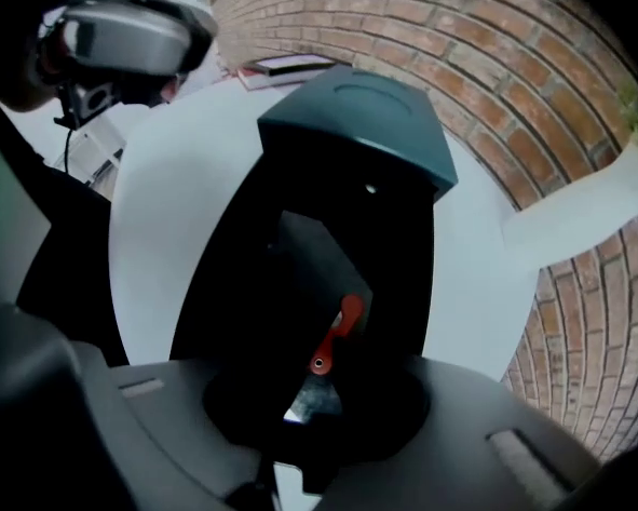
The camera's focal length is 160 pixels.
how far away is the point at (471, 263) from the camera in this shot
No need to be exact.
15 centimeters
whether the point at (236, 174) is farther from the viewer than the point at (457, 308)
Yes
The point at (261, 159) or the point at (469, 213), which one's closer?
The point at (261, 159)
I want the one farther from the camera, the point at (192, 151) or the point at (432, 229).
The point at (192, 151)
